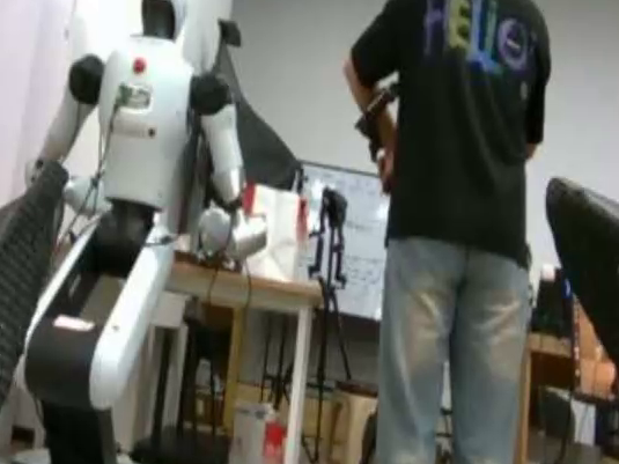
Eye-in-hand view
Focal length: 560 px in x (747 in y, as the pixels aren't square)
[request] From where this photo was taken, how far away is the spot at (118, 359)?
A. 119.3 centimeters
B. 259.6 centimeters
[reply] A.
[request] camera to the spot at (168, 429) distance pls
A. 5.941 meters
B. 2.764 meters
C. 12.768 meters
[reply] B.
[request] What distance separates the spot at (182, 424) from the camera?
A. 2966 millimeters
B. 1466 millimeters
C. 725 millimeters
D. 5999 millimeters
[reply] A.
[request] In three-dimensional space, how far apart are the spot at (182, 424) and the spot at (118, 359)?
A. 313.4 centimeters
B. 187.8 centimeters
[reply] B.
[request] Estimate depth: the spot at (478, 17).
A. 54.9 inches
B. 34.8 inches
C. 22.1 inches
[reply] A.
